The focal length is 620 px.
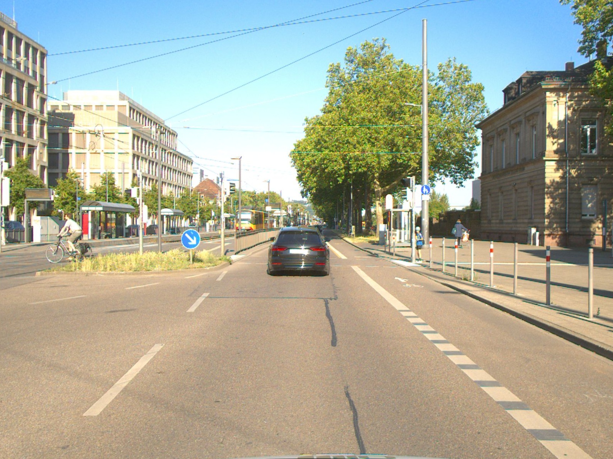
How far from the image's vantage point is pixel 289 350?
7.77m

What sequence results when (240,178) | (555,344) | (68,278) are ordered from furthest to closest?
1. (240,178)
2. (68,278)
3. (555,344)

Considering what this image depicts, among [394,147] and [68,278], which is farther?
[394,147]

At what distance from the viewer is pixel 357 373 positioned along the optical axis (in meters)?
6.66

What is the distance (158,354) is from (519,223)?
40375 millimetres

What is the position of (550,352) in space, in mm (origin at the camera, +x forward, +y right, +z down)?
(7898, 3124, 1501)

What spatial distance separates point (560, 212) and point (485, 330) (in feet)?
106

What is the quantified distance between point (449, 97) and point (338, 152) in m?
12.4

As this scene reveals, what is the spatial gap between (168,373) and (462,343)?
396 centimetres

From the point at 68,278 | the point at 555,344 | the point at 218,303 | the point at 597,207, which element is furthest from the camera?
the point at 597,207

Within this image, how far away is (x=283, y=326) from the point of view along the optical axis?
380 inches

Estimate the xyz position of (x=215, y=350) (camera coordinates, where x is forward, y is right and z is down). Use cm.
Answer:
(764, -112, 142)

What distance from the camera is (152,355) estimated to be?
24.2ft

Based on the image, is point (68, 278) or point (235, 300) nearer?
point (235, 300)

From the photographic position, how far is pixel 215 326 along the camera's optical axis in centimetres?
936

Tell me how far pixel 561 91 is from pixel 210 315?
1361 inches

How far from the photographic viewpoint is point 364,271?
20858 mm

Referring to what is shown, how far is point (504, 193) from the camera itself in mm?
47603

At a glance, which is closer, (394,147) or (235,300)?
(235,300)

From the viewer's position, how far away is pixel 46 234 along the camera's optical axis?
141 ft

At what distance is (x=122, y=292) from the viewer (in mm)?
13926

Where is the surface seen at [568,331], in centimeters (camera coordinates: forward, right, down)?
(900, 384, 142)

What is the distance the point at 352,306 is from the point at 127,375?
21.0ft
